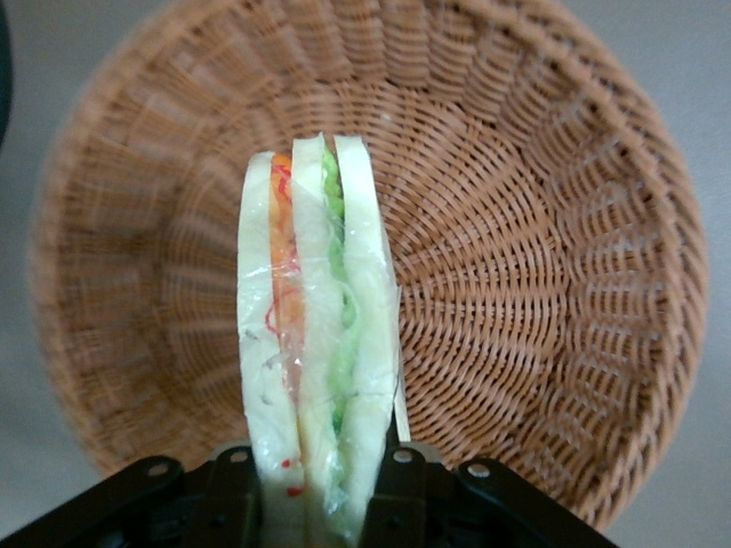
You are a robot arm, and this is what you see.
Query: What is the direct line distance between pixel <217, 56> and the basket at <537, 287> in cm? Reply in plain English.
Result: Between pixel <217, 56> and the basket at <537, 287>, the distance is 18.4 cm.
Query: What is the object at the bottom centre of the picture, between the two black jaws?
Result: It is a sandwich in clear plastic wrapping.
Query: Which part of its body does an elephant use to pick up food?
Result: Its trunk
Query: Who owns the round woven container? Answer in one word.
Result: Unknown
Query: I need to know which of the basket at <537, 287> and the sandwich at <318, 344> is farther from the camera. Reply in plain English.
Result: Between the sandwich at <318, 344> and the basket at <537, 287>, the one that lies farther from the camera is the basket.
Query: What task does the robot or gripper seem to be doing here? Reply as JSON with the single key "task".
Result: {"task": "placing a wrapped sandwich into a wicker basket or lifting it out"}
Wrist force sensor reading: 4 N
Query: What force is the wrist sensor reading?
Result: 4 N
